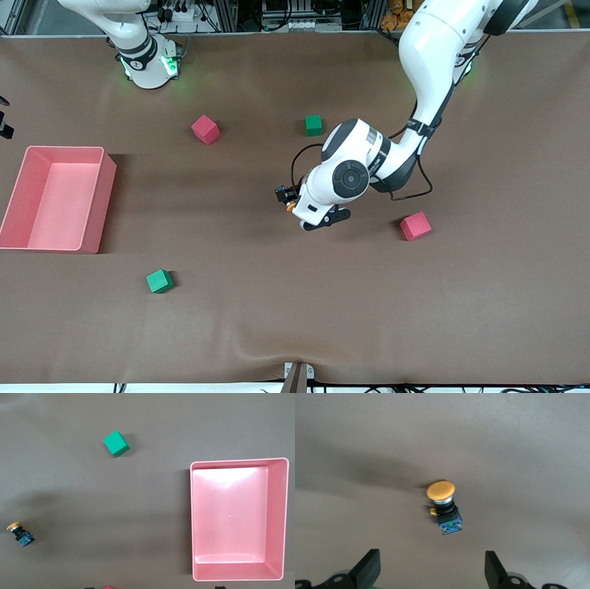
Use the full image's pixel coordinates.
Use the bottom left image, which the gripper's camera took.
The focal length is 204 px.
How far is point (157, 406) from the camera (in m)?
0.586
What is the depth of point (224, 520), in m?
0.627
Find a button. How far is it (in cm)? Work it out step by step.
Location: (20, 534)
Endpoints: (11, 524), (29, 543)
Size in pixels = sqrt((29 - 11)^2 + (543 - 524)^2) = 26 px
Real size ≈ 8.1 cm
Depth = focal length * real size / size in pixels = 204 * 8.1 / 26 = 63.6 cm
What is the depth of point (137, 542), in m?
0.660
